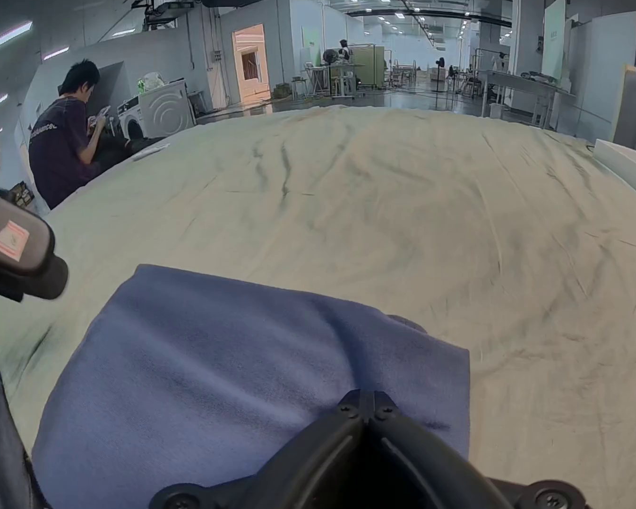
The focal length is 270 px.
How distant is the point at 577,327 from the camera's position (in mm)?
124

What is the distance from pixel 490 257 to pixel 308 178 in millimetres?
246

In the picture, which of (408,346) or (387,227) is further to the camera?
(387,227)

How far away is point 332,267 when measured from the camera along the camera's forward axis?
0.208 meters

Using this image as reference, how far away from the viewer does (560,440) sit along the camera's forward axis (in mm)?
76

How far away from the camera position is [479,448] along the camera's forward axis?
9.0 cm

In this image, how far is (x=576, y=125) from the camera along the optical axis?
2.010 m

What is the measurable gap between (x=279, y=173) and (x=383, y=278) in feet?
0.842

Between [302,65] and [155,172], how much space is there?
7.110 metres

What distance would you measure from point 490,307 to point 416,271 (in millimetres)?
62

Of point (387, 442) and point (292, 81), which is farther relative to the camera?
point (292, 81)

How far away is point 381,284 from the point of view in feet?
0.615

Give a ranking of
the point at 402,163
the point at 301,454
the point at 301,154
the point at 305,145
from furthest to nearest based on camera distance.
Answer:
the point at 305,145 > the point at 301,154 > the point at 402,163 > the point at 301,454

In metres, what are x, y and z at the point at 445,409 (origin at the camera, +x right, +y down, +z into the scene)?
(0.054, 0.067, 0.095)

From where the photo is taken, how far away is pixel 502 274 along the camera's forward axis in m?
0.177

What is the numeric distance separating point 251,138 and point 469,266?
1.957 feet

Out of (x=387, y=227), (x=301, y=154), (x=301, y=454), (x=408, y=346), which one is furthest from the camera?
(x=301, y=154)

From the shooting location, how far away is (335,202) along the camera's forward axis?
11.41 inches

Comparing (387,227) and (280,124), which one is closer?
(387,227)

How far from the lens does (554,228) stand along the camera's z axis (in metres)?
0.216

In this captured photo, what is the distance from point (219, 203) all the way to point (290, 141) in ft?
0.889

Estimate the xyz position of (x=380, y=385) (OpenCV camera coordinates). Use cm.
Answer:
(2.5, 5.5, 10.1)

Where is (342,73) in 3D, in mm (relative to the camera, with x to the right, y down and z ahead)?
(391, -4170, 5322)
